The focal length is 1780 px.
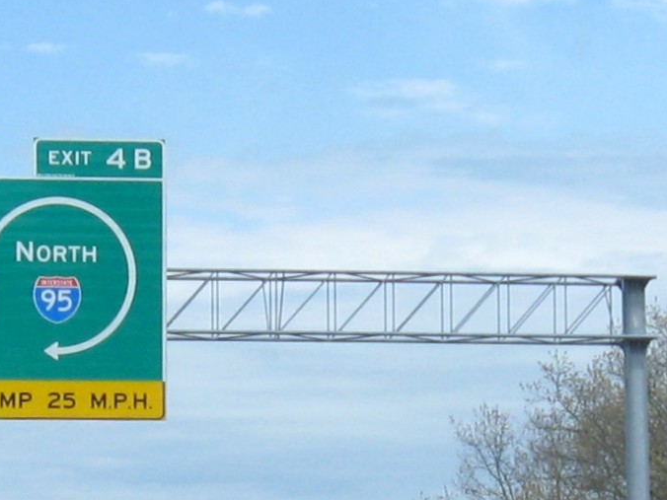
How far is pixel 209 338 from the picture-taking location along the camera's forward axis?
104ft

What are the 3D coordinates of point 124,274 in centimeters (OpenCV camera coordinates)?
(-355, 41, 3025)

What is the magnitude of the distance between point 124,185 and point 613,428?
25.0m

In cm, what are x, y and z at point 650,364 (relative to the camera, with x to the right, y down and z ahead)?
(897, 326, 5130)

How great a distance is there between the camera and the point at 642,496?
34490 millimetres

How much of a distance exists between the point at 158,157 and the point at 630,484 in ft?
37.0

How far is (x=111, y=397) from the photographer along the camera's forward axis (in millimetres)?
29623

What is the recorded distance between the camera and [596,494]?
181 feet

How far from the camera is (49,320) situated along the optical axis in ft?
96.8

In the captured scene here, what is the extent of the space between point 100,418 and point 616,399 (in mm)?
25662

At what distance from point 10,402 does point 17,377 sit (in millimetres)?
446

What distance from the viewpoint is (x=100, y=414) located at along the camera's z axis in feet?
96.7

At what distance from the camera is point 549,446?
57.0 m

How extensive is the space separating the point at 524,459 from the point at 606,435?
13.3 m

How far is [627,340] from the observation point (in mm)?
34264

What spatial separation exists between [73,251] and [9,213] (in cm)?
126

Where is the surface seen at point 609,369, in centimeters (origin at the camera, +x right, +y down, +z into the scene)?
(802, 350, 5269)

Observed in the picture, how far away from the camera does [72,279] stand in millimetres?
29934
